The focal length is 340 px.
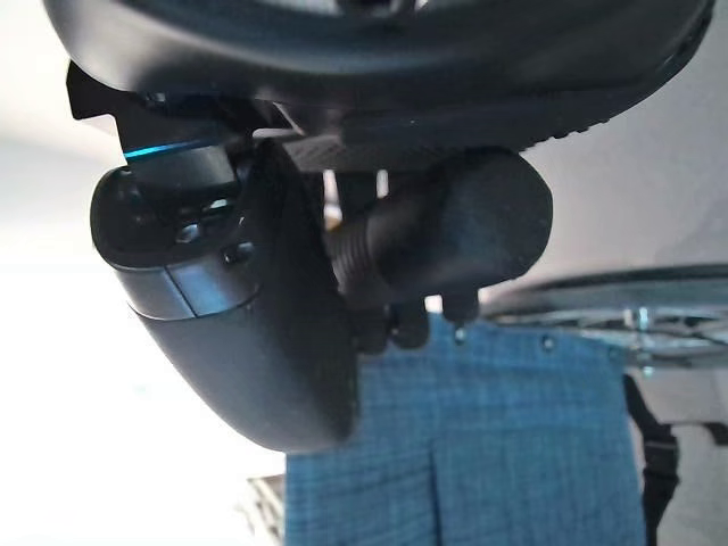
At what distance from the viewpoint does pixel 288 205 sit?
0.068 meters

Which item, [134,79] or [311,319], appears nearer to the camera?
[134,79]

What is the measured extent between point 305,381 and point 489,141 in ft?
0.206

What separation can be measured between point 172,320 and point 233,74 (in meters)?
0.041

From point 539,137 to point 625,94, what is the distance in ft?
0.045

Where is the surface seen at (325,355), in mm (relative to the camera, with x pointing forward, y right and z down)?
(81, -9, 17)

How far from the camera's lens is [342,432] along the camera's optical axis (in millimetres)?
94

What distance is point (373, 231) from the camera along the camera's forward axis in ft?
0.300

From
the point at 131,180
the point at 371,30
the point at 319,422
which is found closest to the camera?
the point at 371,30

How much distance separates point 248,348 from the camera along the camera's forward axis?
0.067 m

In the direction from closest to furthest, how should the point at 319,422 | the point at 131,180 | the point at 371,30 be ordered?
the point at 371,30
the point at 131,180
the point at 319,422

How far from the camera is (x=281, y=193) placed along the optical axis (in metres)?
0.066

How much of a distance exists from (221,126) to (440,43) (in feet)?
0.117

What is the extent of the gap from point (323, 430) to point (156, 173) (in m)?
0.069

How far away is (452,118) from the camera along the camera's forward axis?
0.058 metres

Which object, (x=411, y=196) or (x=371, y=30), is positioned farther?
(x=411, y=196)

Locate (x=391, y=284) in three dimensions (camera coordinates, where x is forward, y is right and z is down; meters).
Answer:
(0.091, 0.008, 0.001)

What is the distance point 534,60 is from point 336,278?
59 mm

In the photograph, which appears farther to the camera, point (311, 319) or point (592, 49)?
point (311, 319)

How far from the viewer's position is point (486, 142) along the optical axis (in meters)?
0.066

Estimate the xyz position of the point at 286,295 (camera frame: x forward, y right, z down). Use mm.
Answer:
(66, -15, 2)

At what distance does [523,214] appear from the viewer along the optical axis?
80 millimetres

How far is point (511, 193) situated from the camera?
0.079 m
